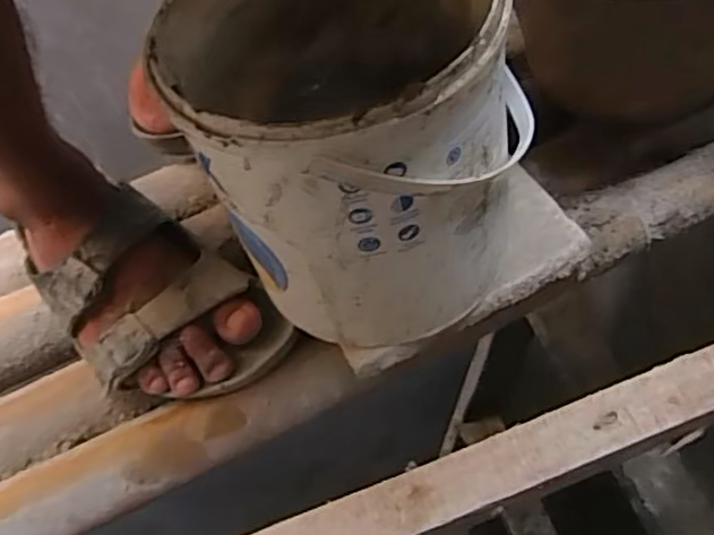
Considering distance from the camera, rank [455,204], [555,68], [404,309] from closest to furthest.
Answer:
[455,204] < [404,309] < [555,68]

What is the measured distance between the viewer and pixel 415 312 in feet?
1.39

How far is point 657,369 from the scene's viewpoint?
45.8cm

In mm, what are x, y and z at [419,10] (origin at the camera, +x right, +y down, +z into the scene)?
(39, -161, 433)

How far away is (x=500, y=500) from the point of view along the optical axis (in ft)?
1.44

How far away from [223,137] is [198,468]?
248mm

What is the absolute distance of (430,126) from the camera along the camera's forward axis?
31.1cm

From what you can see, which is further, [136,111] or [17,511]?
[136,111]

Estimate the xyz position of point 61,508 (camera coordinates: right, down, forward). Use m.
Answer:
(-0.184, 0.150, 0.466)

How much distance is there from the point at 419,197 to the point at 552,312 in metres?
0.66

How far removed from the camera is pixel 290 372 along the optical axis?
0.47m

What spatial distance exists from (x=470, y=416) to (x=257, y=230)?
3.327 ft

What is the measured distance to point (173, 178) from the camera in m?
0.60

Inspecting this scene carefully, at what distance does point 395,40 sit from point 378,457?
4.494 feet

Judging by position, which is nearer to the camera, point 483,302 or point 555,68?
point 483,302

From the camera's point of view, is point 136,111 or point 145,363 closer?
point 145,363

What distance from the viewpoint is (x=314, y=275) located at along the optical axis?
1.277 ft

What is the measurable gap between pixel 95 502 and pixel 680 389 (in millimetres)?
380

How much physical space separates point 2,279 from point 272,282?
0.28 meters

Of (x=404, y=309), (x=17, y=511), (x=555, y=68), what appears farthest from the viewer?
(x=555, y=68)

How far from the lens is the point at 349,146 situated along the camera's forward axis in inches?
11.84

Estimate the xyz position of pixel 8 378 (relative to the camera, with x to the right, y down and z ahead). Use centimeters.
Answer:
(-25.9, 8.2, 55.3)

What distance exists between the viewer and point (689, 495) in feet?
2.69
